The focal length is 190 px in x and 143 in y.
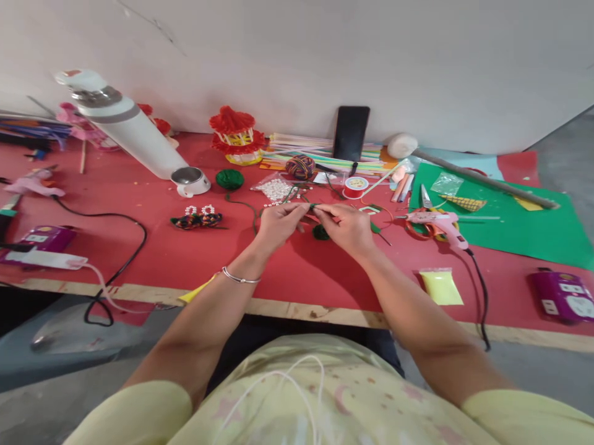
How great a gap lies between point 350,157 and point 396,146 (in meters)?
0.12

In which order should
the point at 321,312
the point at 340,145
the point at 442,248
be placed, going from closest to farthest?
the point at 321,312 < the point at 442,248 < the point at 340,145

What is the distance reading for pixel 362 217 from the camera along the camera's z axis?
0.29m

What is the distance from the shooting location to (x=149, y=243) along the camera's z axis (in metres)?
0.41

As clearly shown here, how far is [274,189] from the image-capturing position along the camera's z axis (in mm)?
471

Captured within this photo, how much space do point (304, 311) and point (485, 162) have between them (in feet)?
2.27

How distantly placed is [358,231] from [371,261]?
2.60 inches

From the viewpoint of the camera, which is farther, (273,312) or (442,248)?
(442,248)

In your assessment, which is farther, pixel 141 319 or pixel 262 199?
pixel 141 319

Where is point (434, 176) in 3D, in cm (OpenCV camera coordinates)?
(35.2, -15.5, 47.9)

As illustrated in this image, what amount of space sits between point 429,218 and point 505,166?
37.4 cm

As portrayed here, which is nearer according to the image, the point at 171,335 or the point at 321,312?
the point at 171,335

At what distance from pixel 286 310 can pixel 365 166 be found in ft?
1.54

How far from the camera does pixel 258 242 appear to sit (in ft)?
0.99

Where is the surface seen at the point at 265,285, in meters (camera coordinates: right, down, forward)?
(-0.057, 0.152, 0.355)

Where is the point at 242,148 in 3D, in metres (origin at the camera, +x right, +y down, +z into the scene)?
(-0.128, -0.232, 0.469)

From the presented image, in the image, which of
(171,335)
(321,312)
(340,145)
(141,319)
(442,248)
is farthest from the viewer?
(141,319)

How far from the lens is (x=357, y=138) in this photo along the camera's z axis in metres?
0.48

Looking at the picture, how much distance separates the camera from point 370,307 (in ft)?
1.09

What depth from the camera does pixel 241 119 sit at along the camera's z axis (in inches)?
16.47

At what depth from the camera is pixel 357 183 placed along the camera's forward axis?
0.43 m

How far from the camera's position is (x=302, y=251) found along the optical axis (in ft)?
1.27

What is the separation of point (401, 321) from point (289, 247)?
239 millimetres
